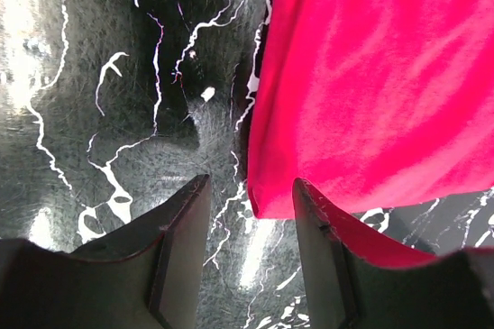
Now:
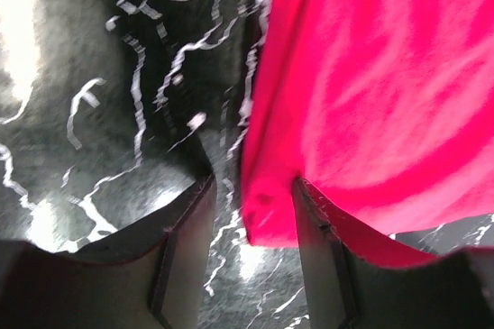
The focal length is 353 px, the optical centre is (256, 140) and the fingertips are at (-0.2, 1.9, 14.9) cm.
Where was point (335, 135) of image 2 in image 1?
[332, 110]
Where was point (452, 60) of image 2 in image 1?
[434, 40]
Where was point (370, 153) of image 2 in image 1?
[363, 127]
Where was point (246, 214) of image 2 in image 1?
[251, 191]
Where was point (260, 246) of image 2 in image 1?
[264, 219]
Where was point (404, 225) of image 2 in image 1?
[396, 199]
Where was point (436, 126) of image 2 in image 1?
[423, 102]
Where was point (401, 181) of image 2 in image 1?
[393, 155]
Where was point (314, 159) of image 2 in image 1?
[314, 138]
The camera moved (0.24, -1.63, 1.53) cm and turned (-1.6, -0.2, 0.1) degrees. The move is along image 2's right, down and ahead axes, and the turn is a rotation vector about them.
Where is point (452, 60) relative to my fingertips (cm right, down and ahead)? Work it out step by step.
In image 1: (434, 40)
Lens distortion: small
Corrected for the turn = (434, 40) rotated by (1.6, 0.2, -0.1) degrees = (437, 29)
Parallax in y = 29 - 60 = -31 px
Pixels from centre = 29 - 140 = -111 px
Depth = (focal length * move down - pixels from centre * move ahead) / parallax = (353 * (-1.63) - (-111) * 1.53) / (-31) = (-575.39 - (-169.83)) / (-31) = -405.56 / (-31) = 13.1 cm
Right of the camera = (x - centre x) * depth / focal length = (452 - 256) * 13.1 / 353 = 7.3 cm
Down from the camera = (y - centre y) * depth / focal length = (60 - 140) * 13.1 / 353 = -3.0 cm
Offset = (right, down, depth) - fingertips = (7.3, -3.0, 13.1) - (-0.2, 1.9, 14.9) = (7.5, -4.9, -1.8) cm
Between the fingers? no
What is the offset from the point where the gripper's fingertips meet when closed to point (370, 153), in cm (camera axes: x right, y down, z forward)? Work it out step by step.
In image 1: (363, 127)
Lens distortion: small
Corrected for the turn = (363, 127) rotated by (1.6, 0.2, -0.1) degrees = (364, 117)
Parallax in y = 117 - 153 = -36 px
Pixels from centre = 117 - 140 = -23 px
Depth = (focal length * move down - pixels from centre * move ahead) / parallax = (353 * (-1.63) - (-23) * 1.53) / (-36) = (-575.39 - (-35.19)) / (-36) = -540.2 / (-36) = 15.0 cm
Right of the camera = (x - centre x) * depth / focal length = (370 - 256) * 15.0 / 353 = 4.8 cm
Down from the camera = (y - centre y) * depth / focal length = (153 - 140) * 15.0 / 353 = 0.6 cm
Offset = (right, down, depth) - fingertips = (4.8, 0.6, 15.0) - (-0.2, 1.9, 14.9) = (5.0, -1.3, 0.1) cm
Between the fingers? no
